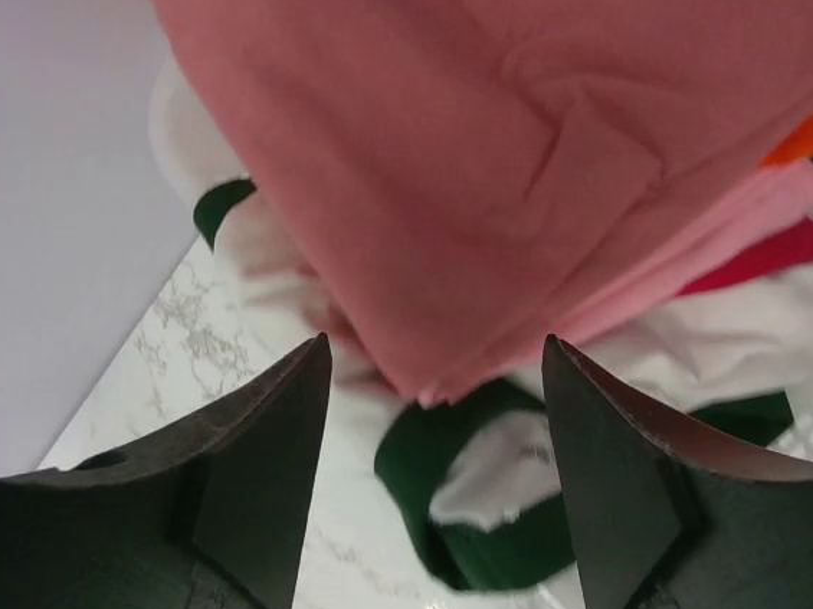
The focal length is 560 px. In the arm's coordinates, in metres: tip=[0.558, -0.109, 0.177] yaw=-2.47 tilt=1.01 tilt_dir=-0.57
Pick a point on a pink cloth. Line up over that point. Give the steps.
Pink cloth: at (481, 117)
Going straight down, the gripper lands at: (506, 341)
Gap right in the image ~ -0.006 m
Gap up in the image ~ 0.079 m
Image right, in the arm's axes = (cos(yaw), sin(yaw)) = (cos(-2.47), sin(-2.47)) = (-0.783, -0.622)
Image up, in the arm's axes = (-sin(yaw), cos(yaw)) = (0.622, -0.783)
Move = gap right * image right + gap up * image up = -0.006 * (-0.783, -0.622) + 0.079 * (0.622, -0.783) = (0.054, -0.058) m
Target = tip + move = (0.558, -0.109) + (0.054, -0.058) = (0.612, -0.167) m
Length of the move = sqrt(0.054**2 + (-0.058)**2) = 0.079 m
Already lined up (within 0.02 m)? 0.079 >= 0.02, so no
